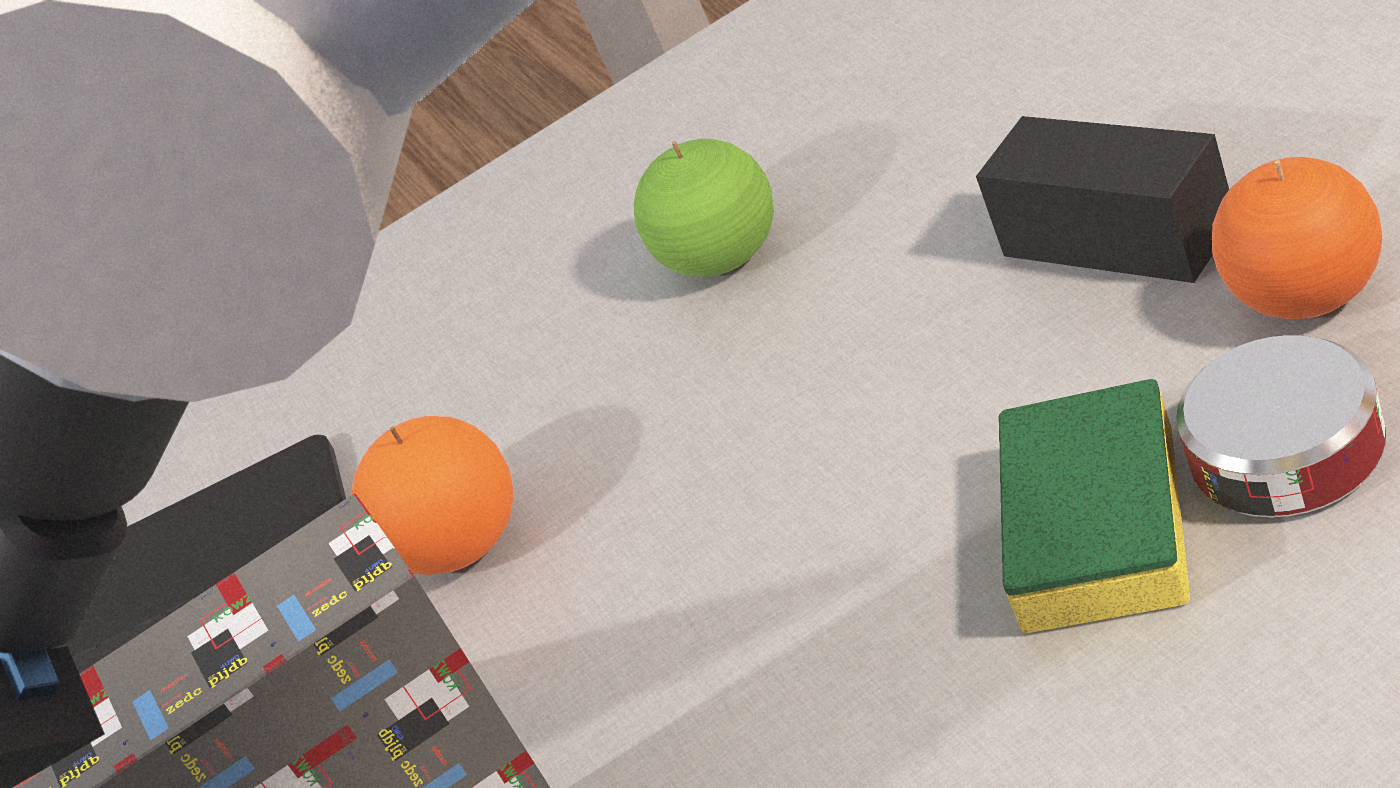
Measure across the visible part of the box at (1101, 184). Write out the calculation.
Actual size ≈ 7.2 cm
Endpoints: (1090, 268), (1110, 124)
Size in the image = √((1110 - 1090)² + (268 - 124)²) = 145 px
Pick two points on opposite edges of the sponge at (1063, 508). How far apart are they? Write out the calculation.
Actual size ≈ 7.6 cm
Endpoints: (1001, 515), (1178, 496)
Size in the image = √((1178 - 1001)² + (515 - 496)²) = 178 px
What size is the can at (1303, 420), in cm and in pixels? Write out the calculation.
Actual size ≈ 8.3 cm
Endpoints: (1184, 450), (1379, 402)
Size in the image = √((1379 - 1184)² + (450 - 402)²) = 201 px
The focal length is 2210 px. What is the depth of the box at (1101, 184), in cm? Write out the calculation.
Depth = focal length · actual size / size in the image = 2210 · 7.2 / 145 = 109.7 cm
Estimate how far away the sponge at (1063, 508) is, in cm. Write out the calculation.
Depth = focal length · actual size / size in the image = 2210 · 7.6 / 178 = 94.4 cm
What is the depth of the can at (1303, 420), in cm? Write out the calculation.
Depth = focal length · actual size / size in the image = 2210 · 8.3 / 201 = 91.3 cm
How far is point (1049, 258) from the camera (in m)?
1.12
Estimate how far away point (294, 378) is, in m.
1.30
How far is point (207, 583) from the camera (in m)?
1.17
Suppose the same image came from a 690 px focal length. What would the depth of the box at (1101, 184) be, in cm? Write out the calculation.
Depth = focal length · actual size / size in the image = 690 · 7.2 / 145 = 34.3 cm
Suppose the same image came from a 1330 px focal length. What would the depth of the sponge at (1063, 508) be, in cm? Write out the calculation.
Depth = focal length · actual size / size in the image = 1330 · 7.6 / 178 = 56.8 cm
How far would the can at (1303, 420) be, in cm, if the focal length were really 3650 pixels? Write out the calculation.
Depth = focal length · actual size / size in the image = 3650 · 8.3 / 201 = 150.7 cm
